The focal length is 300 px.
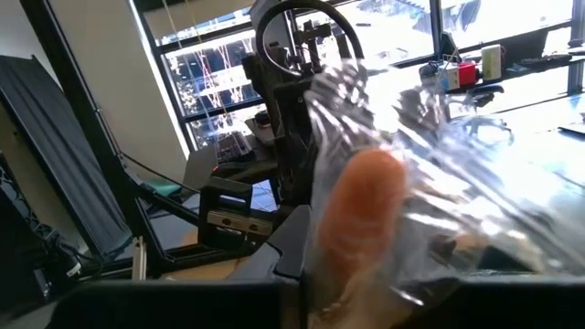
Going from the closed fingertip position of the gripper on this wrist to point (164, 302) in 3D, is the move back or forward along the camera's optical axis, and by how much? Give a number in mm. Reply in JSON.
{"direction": "back", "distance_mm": 75}

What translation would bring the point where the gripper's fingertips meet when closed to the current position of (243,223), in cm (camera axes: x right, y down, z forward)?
(-5.2, 2.7, 11.7)

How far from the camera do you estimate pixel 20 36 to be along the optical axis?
8.121 ft

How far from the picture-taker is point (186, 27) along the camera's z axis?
3161 millimetres

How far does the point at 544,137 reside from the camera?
268.2 cm

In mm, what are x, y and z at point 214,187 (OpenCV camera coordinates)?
(-65, 18, 229)

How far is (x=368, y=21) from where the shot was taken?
130.48 inches

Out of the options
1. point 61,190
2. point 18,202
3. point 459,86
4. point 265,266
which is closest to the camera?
point 265,266

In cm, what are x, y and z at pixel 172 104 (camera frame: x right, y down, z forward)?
(-147.6, -70.2, 345.4)

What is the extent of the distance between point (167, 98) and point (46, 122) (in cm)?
127.7

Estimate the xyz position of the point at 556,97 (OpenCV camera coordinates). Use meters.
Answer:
(3.074, -0.801, 3.487)

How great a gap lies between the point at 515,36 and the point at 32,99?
3.655 metres

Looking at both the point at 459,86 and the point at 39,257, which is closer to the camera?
the point at 39,257

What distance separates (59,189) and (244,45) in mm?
2286

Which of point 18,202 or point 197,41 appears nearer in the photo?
point 18,202

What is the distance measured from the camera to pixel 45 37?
1.678 feet

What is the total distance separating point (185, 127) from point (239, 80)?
0.871 m

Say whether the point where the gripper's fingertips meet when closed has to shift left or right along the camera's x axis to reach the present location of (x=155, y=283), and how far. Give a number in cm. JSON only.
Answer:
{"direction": "left", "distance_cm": 2.7}

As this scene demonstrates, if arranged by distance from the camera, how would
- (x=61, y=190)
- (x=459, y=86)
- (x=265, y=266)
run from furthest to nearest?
(x=61, y=190), (x=459, y=86), (x=265, y=266)

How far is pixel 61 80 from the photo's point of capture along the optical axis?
53.6 cm

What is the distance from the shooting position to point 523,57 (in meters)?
2.148

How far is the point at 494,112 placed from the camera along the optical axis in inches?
135.03

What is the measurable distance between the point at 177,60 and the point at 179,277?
10.752 ft

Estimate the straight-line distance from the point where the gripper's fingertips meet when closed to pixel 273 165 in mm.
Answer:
943

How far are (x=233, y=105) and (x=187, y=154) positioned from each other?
808 millimetres

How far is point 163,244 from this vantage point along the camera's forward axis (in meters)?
0.692

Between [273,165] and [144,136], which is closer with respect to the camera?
[273,165]
